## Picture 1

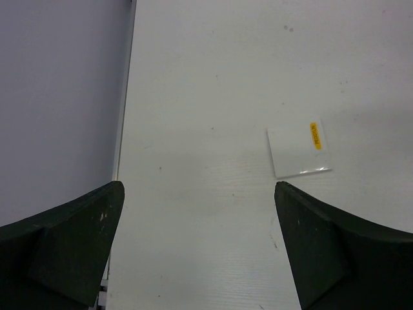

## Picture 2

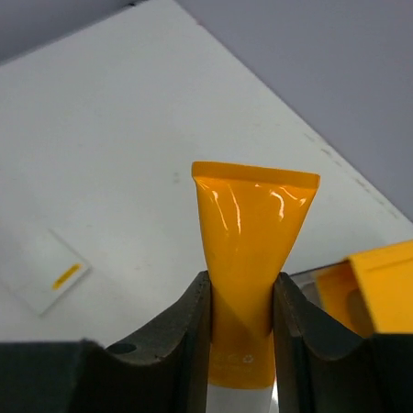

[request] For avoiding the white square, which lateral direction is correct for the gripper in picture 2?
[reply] right
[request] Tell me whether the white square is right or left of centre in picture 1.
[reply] right
